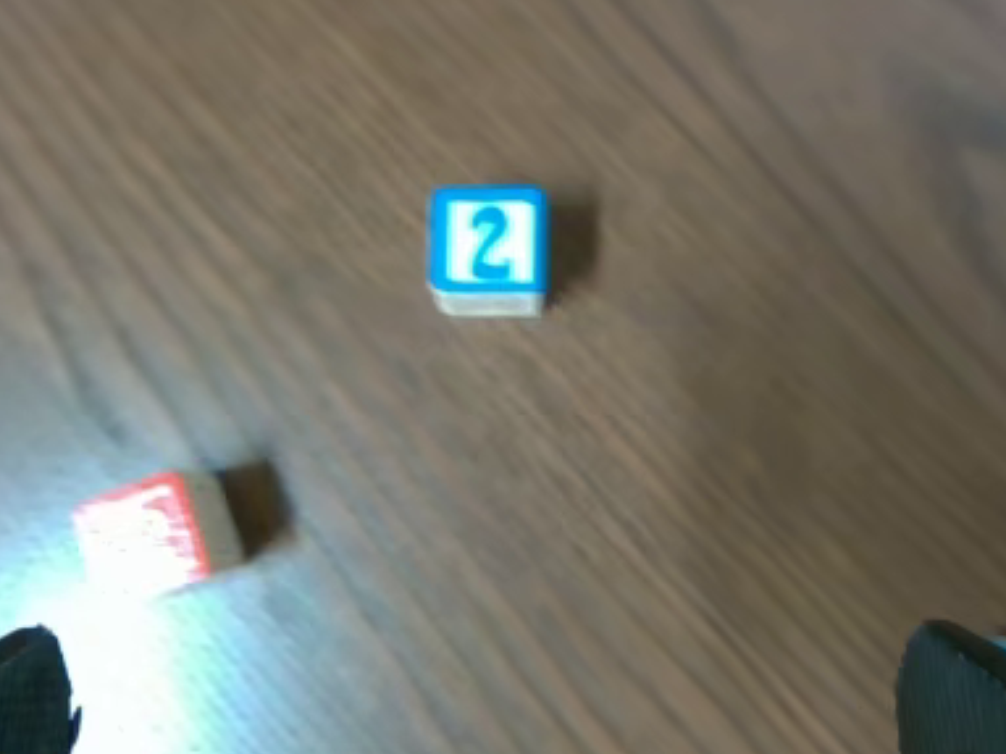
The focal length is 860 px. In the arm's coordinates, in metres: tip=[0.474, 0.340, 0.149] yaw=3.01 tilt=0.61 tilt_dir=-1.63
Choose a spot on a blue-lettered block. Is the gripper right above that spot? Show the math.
Blue-lettered block: at (487, 266)
Going straight down, the gripper lands at: (498, 598)
Gap right in the image ≈ -0.003 m
Gap up in the image ≈ 0.088 m
Image right, in the arm's axes = (cos(yaw), sin(yaw)) = (cos(3.01), sin(3.01)) = (-0.991, 0.131)
Image up, in the arm's axes = (-sin(yaw), cos(yaw)) = (-0.131, -0.991)
Move = gap right × image right + gap up × image up = -0.003 × (-0.991, 0.131) + 0.088 × (-0.131, -0.991) = (-0.009, -0.088) m
New position = tip + move = (0.474, 0.340) + (-0.009, -0.088) = (0.465, 0.252) m
Length of the move = √((-0.009)² + (-0.088)²) = 0.088 m
Lined up (within 0.02 m)? 0.088 ≥ 0.02, so no
